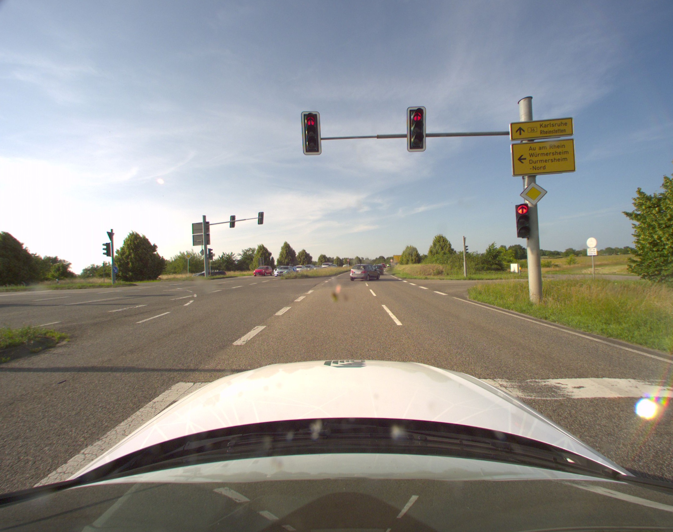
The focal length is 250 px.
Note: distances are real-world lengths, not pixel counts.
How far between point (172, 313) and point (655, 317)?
12219 millimetres

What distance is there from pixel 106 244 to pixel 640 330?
3018cm

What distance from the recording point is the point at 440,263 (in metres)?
31.6

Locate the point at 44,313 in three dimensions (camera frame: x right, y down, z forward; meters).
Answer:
(-10.29, 1.66, 8.73)

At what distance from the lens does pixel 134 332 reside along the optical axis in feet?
19.1

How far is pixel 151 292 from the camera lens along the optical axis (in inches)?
603

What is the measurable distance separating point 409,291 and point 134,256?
41572 millimetres

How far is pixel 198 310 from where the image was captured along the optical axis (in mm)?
8767

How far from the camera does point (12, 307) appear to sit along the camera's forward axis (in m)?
10.2

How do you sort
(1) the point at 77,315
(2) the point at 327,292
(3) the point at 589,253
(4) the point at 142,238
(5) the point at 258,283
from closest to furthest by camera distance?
(1) the point at 77,315, (2) the point at 327,292, (3) the point at 589,253, (5) the point at 258,283, (4) the point at 142,238

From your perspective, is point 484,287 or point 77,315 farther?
point 484,287

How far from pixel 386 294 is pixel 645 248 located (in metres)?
11.8

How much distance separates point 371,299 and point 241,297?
6438mm

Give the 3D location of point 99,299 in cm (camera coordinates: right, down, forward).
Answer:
(-1186, 169, 1235)

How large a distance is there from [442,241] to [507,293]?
36.8 meters

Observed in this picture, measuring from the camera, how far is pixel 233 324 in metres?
6.62

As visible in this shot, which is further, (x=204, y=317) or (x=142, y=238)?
(x=142, y=238)

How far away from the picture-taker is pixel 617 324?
5568 millimetres

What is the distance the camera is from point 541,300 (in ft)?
26.9

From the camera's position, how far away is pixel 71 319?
754 cm

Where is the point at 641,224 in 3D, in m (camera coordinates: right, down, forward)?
(13.67, -1.78, 11.46)

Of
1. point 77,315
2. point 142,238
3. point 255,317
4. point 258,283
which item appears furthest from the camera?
point 142,238
